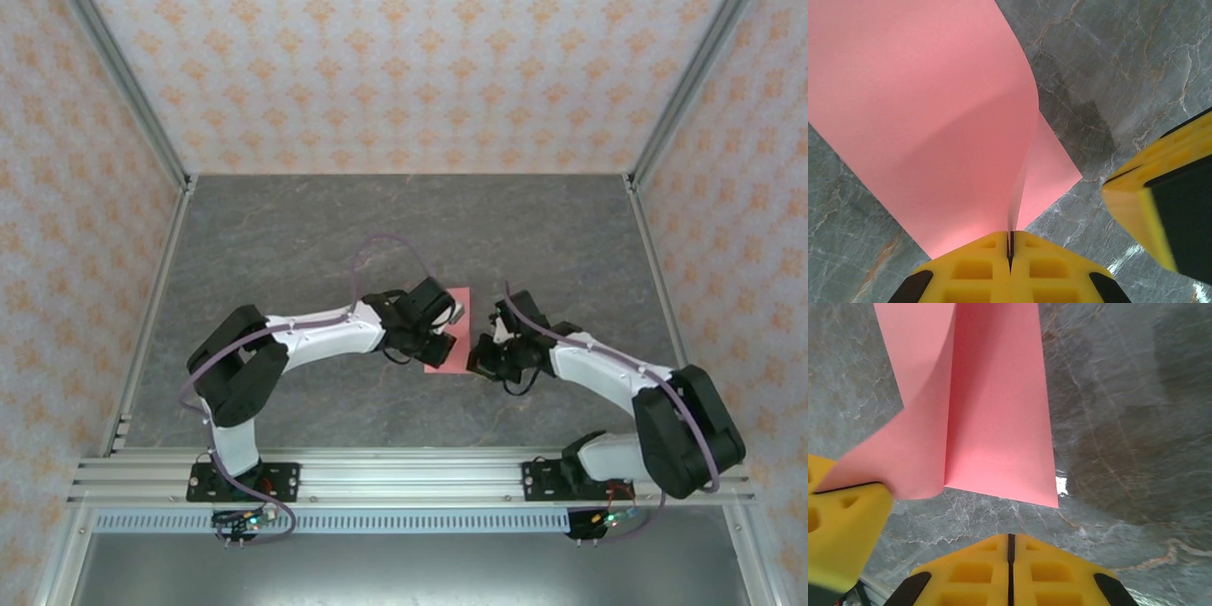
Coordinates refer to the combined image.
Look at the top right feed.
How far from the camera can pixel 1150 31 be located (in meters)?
0.160

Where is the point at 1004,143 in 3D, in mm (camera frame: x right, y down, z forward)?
(-1, -5, 136)

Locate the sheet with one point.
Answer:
(933, 108)

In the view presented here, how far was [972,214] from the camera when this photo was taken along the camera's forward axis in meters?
0.133

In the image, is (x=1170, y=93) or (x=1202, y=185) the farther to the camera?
(x=1170, y=93)

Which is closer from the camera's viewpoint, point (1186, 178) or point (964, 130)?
point (1186, 178)

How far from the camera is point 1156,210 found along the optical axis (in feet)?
0.277

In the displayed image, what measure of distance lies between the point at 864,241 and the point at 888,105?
0.066 m

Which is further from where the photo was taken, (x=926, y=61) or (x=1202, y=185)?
(x=926, y=61)

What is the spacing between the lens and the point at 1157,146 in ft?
0.368

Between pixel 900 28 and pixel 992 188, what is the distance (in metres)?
0.092

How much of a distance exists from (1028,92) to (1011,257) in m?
0.093

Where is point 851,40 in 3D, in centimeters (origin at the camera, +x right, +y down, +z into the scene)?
(-7.1, -5.1, 11.3)

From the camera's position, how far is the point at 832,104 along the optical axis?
0.368 ft

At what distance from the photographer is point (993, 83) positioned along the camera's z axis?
0.436 ft

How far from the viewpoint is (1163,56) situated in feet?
0.539

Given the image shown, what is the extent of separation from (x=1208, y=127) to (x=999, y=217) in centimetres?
10.2

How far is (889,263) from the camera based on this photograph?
4.82 inches
